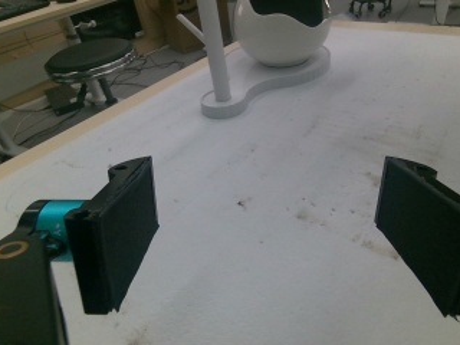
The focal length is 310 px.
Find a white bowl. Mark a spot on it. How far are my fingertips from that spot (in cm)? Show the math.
Where the fingertips would meet: pixel (267, 189), depth ≈ 11.2 cm
White bowl: pixel (279, 40), depth ≈ 39.6 cm
Forward = object depth − fingertip depth = 39.6 − 11.2 = 28.4 cm
Right of the fingertips ≈ 4.3 cm
Down from the fingertips ≈ -17.3 cm
Straight-line distance = √(forward² + right² + down²) = √(28.4² + 4.3² + (-17.3)²) = 33.5 cm
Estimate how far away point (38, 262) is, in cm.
6.1
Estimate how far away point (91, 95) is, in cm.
188.0
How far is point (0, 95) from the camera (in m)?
1.507
